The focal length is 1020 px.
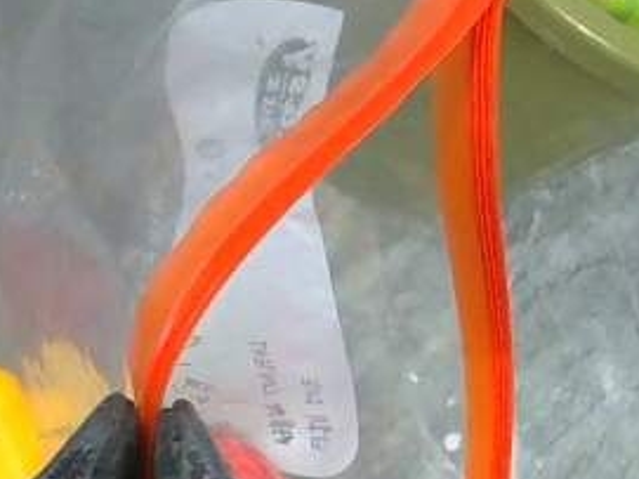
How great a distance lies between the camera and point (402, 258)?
41.4 cm

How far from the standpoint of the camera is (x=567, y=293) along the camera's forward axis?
17.28 inches

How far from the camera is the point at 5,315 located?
1.130 ft

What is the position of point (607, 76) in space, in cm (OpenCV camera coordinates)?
(7.0, -4.0, 26.6)

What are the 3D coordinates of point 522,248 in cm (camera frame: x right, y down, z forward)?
(8.3, 0.5, 43.8)

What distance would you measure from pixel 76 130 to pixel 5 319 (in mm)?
76

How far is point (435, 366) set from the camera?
405 millimetres

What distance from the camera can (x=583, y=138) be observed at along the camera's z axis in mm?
318

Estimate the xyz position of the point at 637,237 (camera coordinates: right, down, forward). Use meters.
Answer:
(0.136, 0.000, 0.463)

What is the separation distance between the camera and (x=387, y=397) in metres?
0.393

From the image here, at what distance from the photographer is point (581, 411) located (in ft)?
1.391

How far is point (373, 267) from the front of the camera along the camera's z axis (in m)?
0.407

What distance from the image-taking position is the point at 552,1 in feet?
0.835
